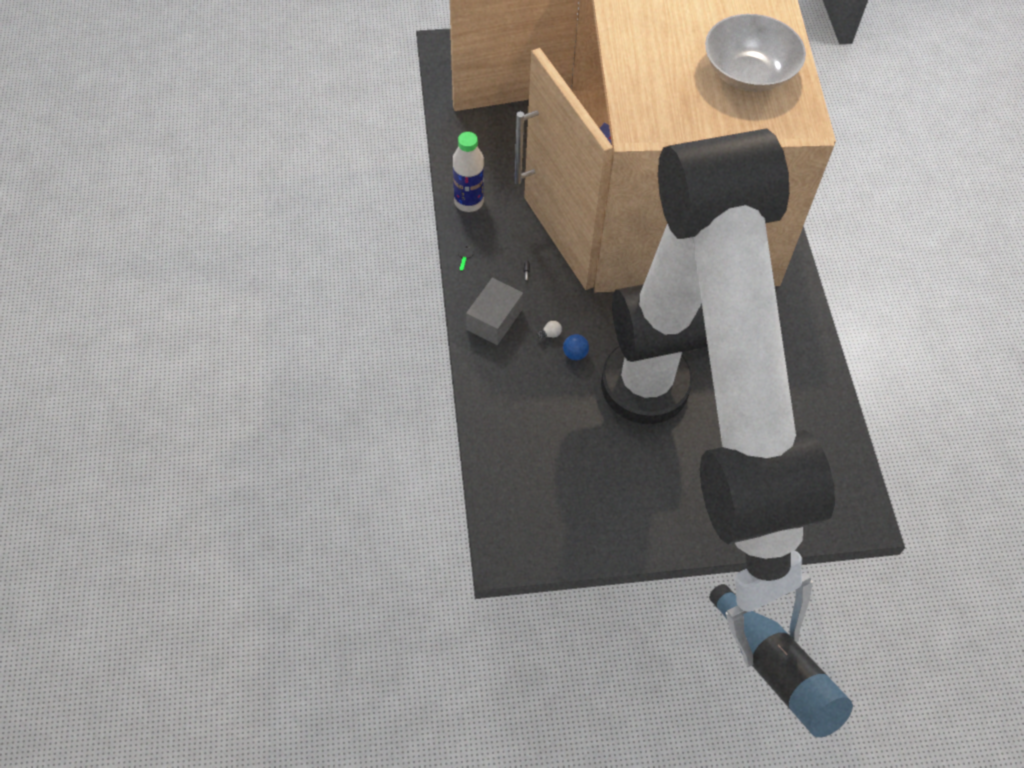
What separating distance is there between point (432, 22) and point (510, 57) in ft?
4.162

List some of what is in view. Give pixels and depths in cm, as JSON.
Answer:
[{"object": "bowl", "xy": [754, 52], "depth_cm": 161.3}, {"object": "bottle", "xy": [468, 174], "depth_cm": 179.8}]

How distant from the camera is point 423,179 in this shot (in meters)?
2.795

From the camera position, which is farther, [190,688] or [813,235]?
[813,235]

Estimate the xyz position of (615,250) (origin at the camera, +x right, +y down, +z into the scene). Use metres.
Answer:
(0.158, -0.204, 1.707)

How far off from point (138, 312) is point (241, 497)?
55.0 cm

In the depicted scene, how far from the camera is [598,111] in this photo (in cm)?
198.2

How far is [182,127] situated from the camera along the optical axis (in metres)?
2.866

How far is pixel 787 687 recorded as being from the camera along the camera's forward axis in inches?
51.35

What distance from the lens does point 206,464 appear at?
7.801 feet

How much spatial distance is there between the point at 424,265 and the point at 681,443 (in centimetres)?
115.9

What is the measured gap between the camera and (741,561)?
156.8cm

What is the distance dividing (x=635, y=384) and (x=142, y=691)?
117.0 cm

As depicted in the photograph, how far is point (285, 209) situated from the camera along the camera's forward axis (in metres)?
2.736

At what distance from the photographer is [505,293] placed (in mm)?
1738

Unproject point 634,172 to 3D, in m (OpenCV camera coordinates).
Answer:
(0.171, -0.295, 1.555)

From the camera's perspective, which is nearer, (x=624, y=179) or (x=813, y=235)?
(x=624, y=179)

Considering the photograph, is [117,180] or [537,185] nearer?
[537,185]
